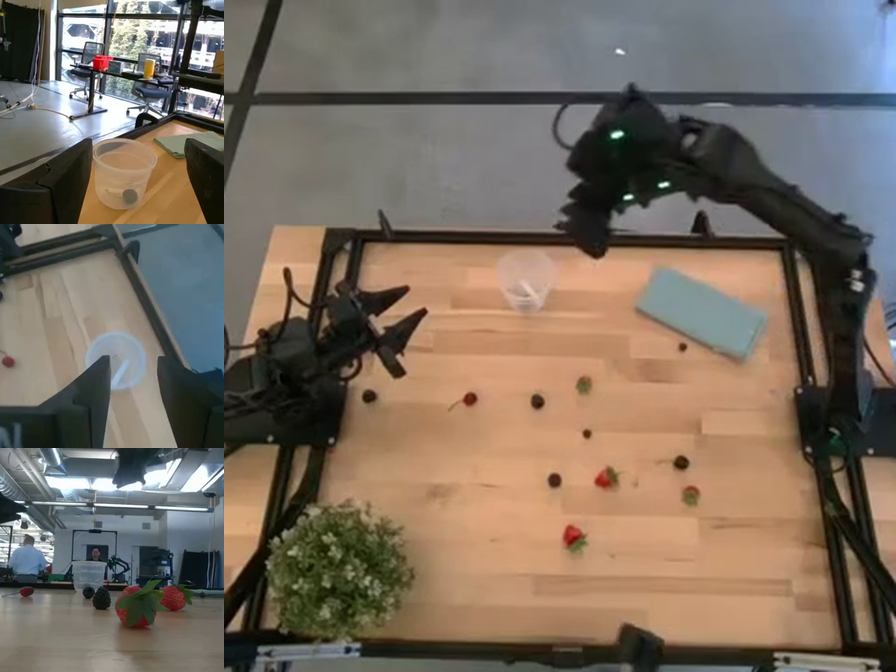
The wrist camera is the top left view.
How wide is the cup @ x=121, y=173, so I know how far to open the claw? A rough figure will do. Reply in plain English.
Width-wise, the cup @ x=121, y=173 comes in at 0.09 m.

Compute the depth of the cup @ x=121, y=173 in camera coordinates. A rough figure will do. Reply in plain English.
The range from the camera to the cup @ x=121, y=173 is 0.29 m.

